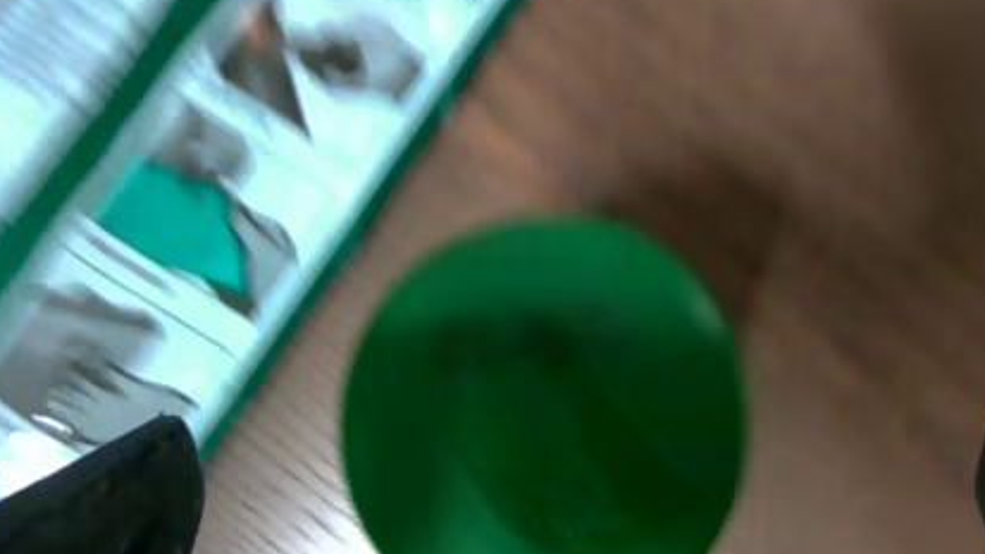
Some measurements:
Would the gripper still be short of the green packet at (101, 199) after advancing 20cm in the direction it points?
no
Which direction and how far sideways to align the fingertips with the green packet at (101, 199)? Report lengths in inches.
Around 4.9in left.
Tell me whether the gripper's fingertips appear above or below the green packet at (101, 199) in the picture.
The gripper's fingertips appear below the green packet at (101, 199) in the picture.
